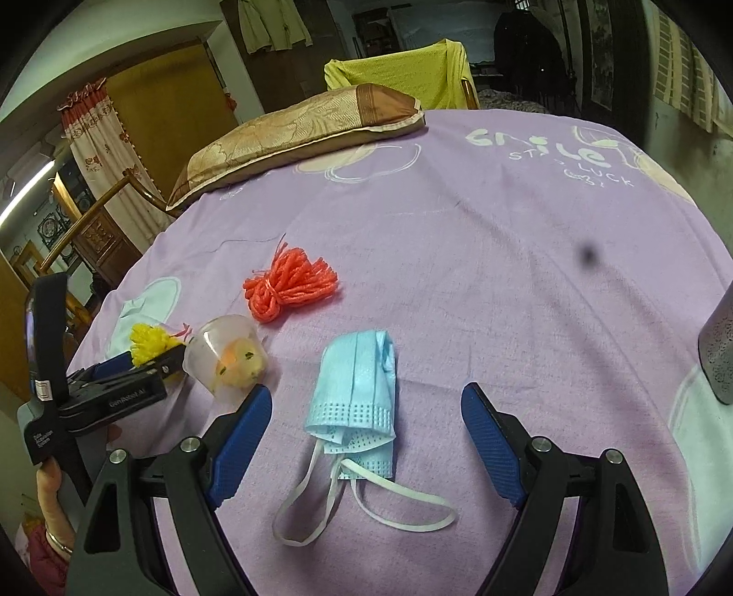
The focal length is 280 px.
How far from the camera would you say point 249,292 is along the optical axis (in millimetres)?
199

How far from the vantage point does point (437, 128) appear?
0.422 m

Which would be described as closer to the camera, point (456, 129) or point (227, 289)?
point (227, 289)

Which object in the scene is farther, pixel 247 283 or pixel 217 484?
pixel 247 283

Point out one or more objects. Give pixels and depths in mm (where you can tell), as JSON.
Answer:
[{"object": "red ball", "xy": [289, 289], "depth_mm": 191}, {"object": "grey speckled cylinder", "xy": [717, 353]}, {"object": "folded blue face mask", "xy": [362, 381], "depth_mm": 122}, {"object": "yellow-draped chair", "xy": [403, 69]}]

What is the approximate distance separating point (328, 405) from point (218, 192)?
1.869ft

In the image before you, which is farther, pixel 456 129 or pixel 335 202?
pixel 456 129

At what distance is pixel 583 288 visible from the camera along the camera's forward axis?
0.487ft

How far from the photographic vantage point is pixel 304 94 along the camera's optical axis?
170.7 centimetres

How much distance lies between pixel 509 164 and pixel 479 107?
82.6 cm

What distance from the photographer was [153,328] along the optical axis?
17.9cm

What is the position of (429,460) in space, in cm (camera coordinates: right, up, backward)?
(2.9, -7.1, -12.1)

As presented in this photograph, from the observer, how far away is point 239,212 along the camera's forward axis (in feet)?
1.238

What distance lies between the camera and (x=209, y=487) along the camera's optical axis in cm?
5.6

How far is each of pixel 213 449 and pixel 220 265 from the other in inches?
10.45

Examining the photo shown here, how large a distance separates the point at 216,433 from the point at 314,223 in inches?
9.97

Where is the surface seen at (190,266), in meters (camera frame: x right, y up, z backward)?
(-0.239, 0.062, -0.321)

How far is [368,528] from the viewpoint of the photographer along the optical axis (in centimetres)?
10.5
